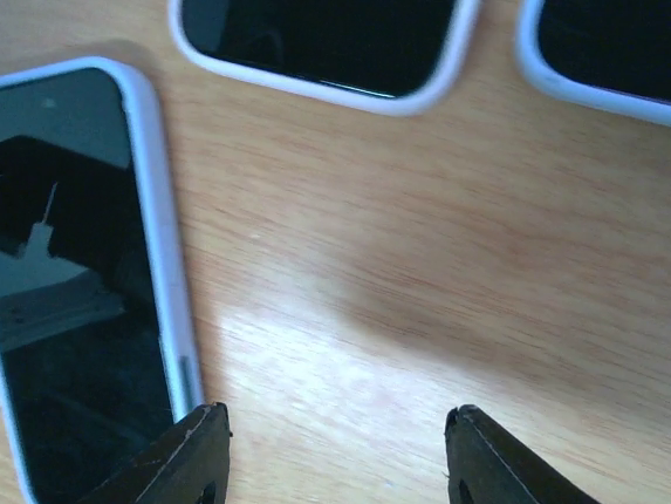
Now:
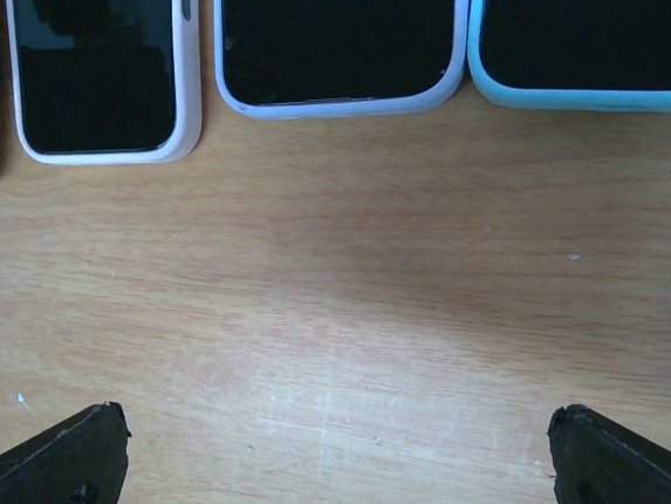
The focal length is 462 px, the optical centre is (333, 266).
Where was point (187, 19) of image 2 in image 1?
out of view
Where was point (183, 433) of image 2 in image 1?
[301, 445]
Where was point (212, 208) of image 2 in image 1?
[429, 193]
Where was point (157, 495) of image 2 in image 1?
[245, 500]
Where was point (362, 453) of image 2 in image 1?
out of view
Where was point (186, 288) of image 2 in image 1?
[358, 283]
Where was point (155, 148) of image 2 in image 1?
[393, 97]
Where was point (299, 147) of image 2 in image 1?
[586, 149]
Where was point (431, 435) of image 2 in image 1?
out of view
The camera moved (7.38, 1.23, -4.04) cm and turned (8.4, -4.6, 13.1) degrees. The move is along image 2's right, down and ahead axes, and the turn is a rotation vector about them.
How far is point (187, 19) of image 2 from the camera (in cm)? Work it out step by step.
In image 1: out of view, so can't triangulate
Depth ≈ 14.5 cm
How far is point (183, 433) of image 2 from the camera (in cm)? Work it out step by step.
In image 1: (301, 445)
Lens distortion: small
Corrected for the turn = (301, 445) rotated by (-8.4, 4.6, -13.1) degrees = (389, 526)
Disparity in x = 389 - 183 = 206 px
Pixels from centre = 389 - 333 = 56 px
Depth = (focal length · move right - pixels from centre · move ahead) / disparity = (462 · 7.38 - 56 · (-4.04)) / 206 = (3409.56 - (-226.24)) / 206 = 3635.8 / 206 = 17.6 cm
